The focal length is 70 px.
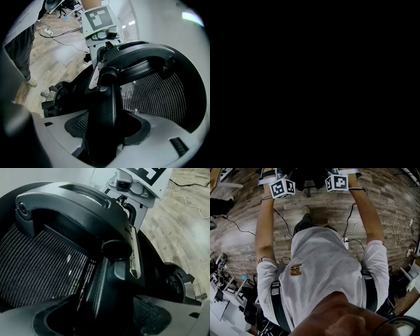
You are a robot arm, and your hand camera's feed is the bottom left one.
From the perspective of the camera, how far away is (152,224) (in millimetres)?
1903

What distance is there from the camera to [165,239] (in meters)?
1.342

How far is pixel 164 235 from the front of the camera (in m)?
1.406

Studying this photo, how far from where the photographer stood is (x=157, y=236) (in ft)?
5.206

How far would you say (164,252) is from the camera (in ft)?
4.220

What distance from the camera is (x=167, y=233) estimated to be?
52.23 inches

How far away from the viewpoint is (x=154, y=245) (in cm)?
160.2

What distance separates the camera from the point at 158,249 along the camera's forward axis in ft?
4.797
